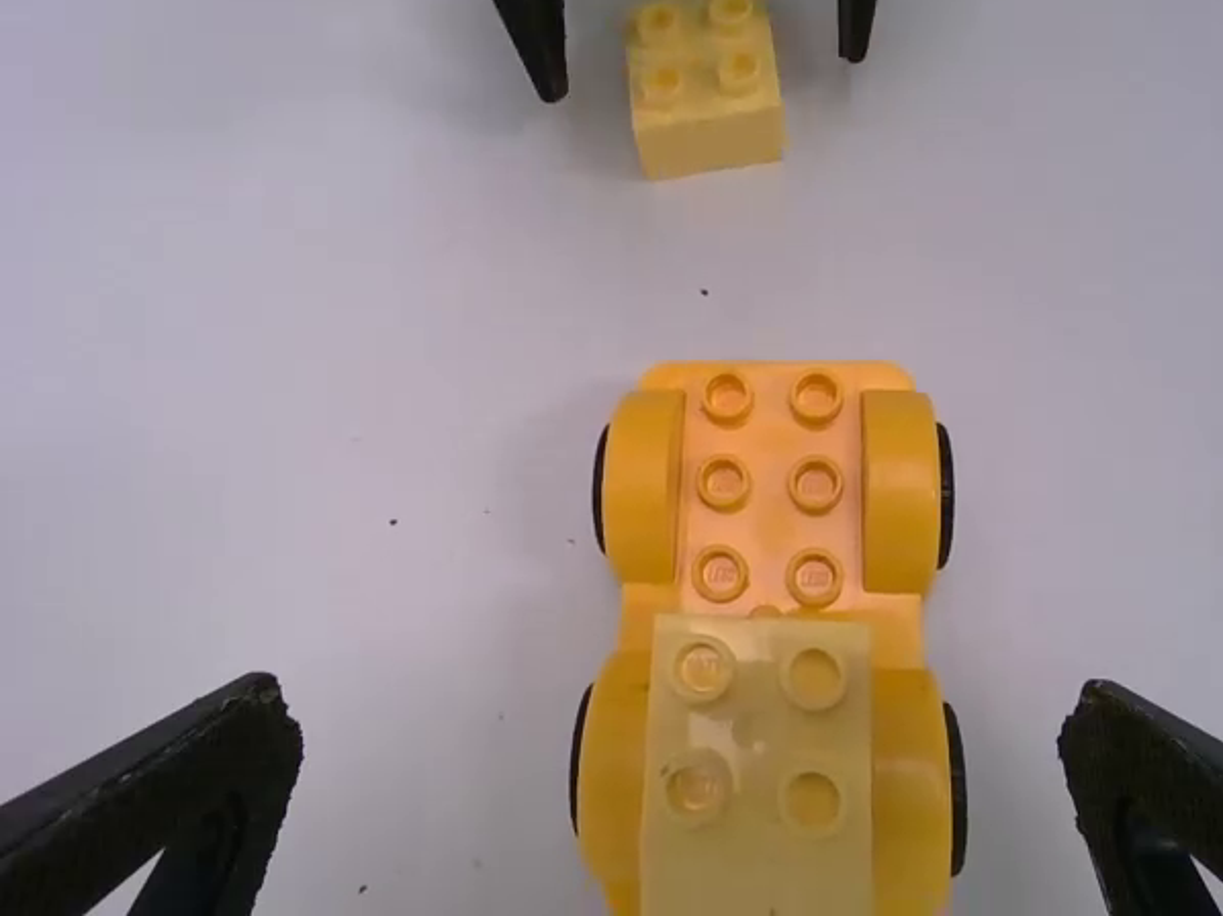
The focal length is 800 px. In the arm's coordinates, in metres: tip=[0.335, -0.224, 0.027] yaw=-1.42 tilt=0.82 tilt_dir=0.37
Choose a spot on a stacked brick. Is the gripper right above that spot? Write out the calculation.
Stacked brick: at (755, 825)
Where the gripper would land: (707, 721)
Offset right in the picture ≈ 0.006 m
Offset up in the picture ≈ -0.014 m
Picture right, in the arm's axes = (cos(yaw), sin(yaw)) = (cos(-1.42), sin(-1.42)) = (0.150, -0.989)
Picture up, in the arm's axes = (-sin(yaw), cos(yaw)) = (0.989, 0.150)
Move = offset right × picture right + offset up × picture up = 0.006 × (0.150, -0.989) + (-0.014) × (0.989, 0.150) = (-0.013, -0.008) m
Goal = tip + move = (0.335, -0.224) + (-0.013, -0.008) = (0.322, -0.232) m
Distance to move = √((-0.013)² + (-0.008)²) = 0.015 m
Lined up (within 0.02 m)? 0.015 < 0.02, so yes
